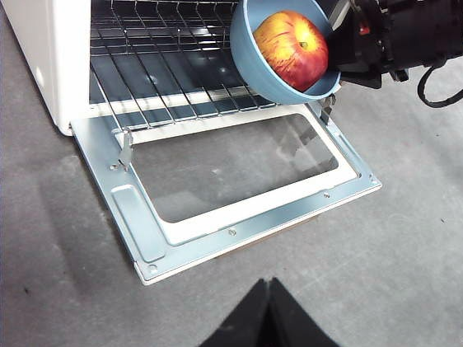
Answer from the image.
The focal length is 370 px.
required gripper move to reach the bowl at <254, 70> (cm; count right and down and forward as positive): -2, -6, 27
